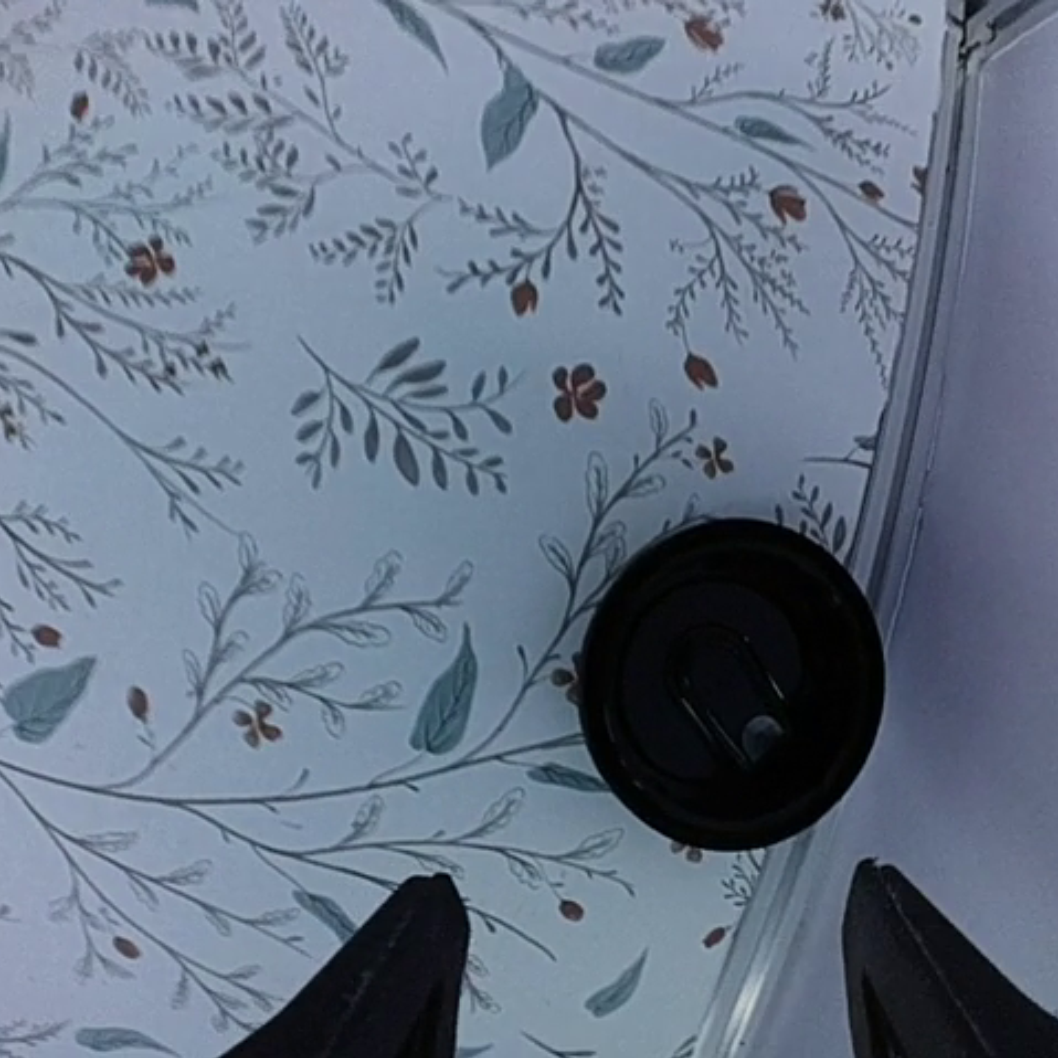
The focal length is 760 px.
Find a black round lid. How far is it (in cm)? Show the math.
Position in the image: (732, 650)
Opposite edges: (731, 520), (731, 849)
Span in pixels = 849 - 520 = 329 px
Actual span ≈ 8.9 cm
Depth = focal length × actual span / span in pixels = 760 × 8.9 / 329 = 20.6 cm
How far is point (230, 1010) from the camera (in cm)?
15.8
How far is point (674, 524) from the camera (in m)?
0.22
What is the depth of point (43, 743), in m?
0.15
